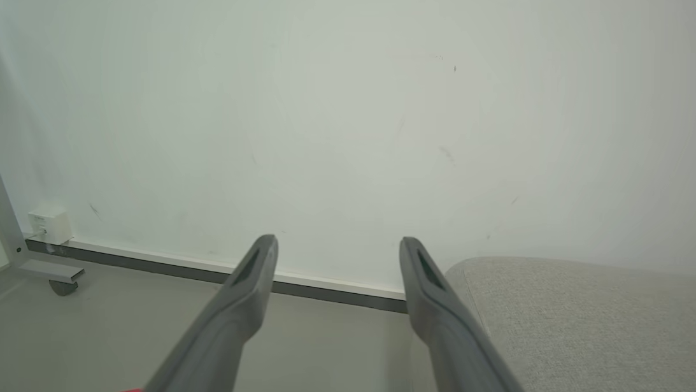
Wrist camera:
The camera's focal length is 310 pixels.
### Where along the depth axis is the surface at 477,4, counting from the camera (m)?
0.557 m

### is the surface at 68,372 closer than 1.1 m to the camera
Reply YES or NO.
YES

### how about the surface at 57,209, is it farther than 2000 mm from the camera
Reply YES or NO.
NO

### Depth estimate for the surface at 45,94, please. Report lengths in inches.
28.8 in

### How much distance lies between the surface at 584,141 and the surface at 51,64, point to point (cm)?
115.9 cm

